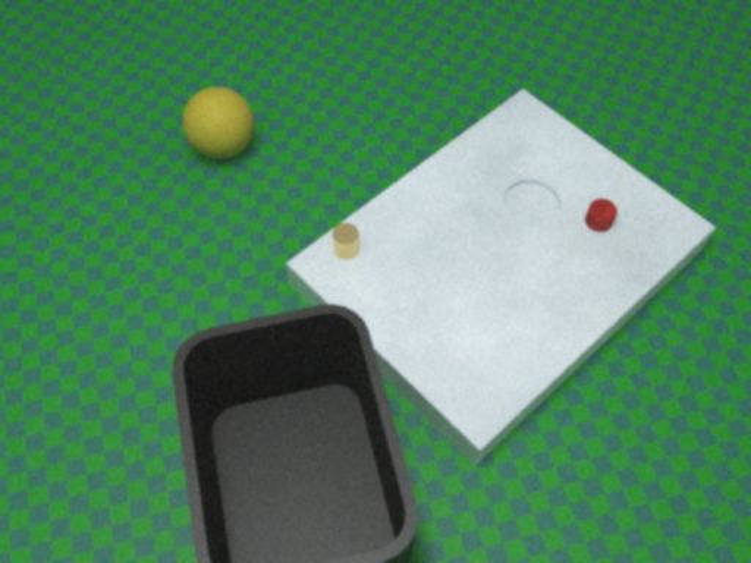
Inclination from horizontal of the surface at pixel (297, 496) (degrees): 0°
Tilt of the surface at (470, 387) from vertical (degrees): 90°
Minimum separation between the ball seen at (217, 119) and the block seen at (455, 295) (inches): 3 in
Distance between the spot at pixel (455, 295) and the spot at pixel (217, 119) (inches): 6 in
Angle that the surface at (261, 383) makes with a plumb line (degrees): 0°
